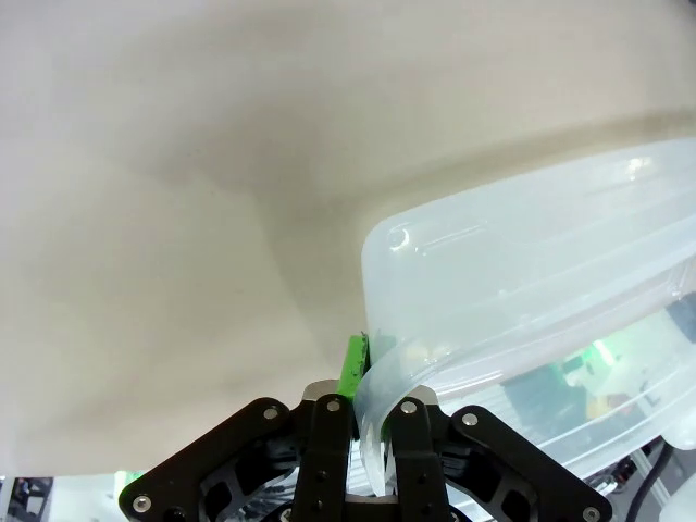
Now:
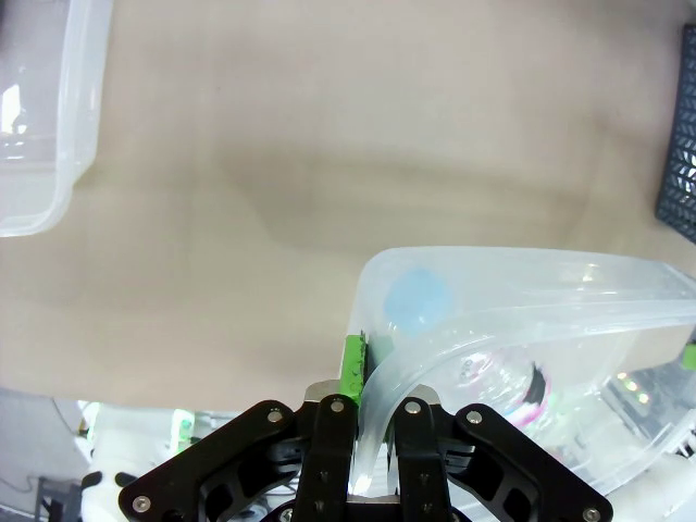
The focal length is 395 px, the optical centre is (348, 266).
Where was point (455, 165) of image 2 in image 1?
[86, 45]
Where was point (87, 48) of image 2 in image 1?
out of view
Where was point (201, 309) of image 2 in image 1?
out of view
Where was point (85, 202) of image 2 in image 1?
out of view
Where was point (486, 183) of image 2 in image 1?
[171, 34]
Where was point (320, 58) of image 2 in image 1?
out of view
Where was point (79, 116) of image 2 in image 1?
out of view
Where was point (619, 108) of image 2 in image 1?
out of view
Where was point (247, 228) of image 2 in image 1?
out of view
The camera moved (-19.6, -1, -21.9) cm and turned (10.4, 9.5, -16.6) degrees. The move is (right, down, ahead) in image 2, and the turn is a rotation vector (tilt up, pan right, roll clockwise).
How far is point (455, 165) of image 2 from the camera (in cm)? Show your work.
In image 1: (86, 45)
Lens distortion: too large to triangulate
Depth ≈ 33.7 cm
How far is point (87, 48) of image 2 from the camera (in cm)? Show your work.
In image 1: out of view, so can't triangulate
Depth ≈ 23.2 cm
